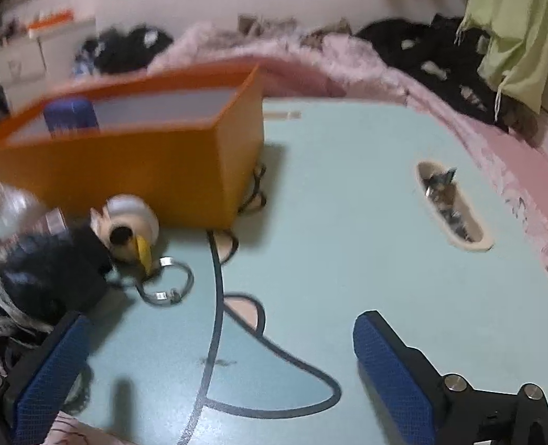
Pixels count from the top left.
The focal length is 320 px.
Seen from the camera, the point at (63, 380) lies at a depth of 0.073m.
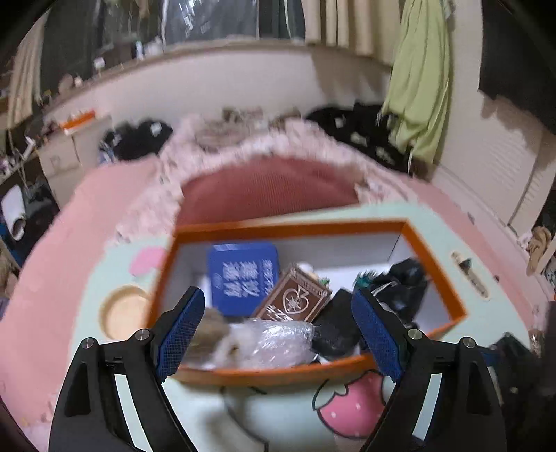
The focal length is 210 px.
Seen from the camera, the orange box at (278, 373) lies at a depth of 0.101m.
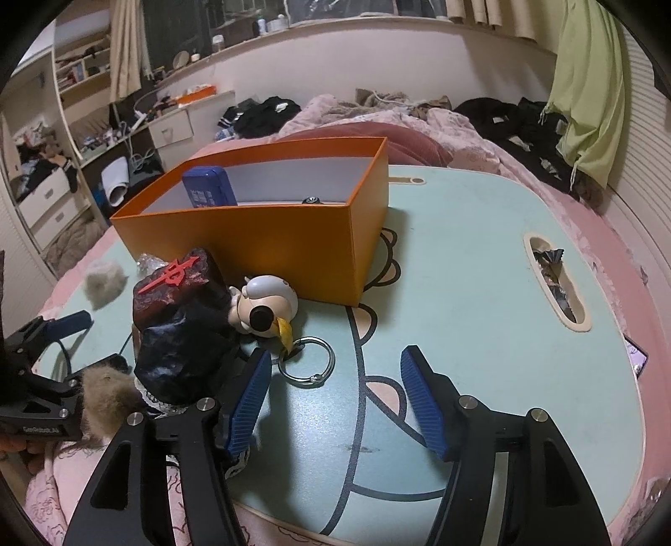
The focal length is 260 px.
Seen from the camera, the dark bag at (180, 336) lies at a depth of 0.097m.
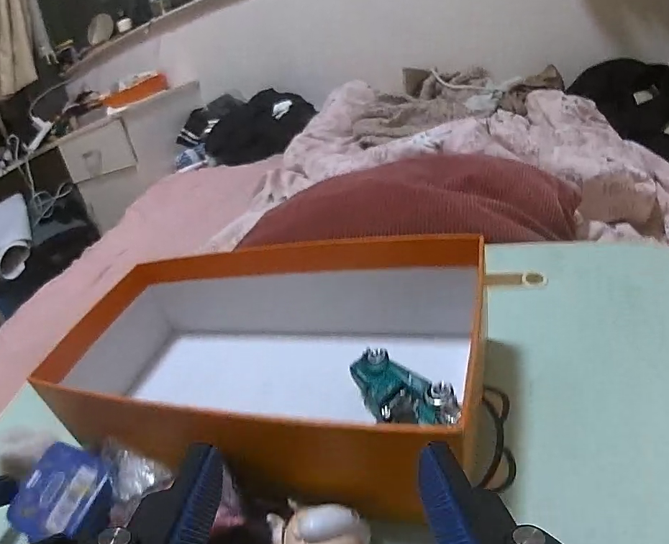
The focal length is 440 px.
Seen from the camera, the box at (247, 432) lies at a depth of 0.151m.
